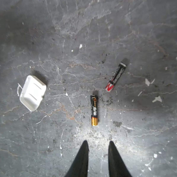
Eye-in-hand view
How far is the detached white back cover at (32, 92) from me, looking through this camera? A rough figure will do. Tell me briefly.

The detached white back cover at (32, 92) sits about 7 inches away.

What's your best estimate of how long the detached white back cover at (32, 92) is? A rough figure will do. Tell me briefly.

My estimate is 2 inches.

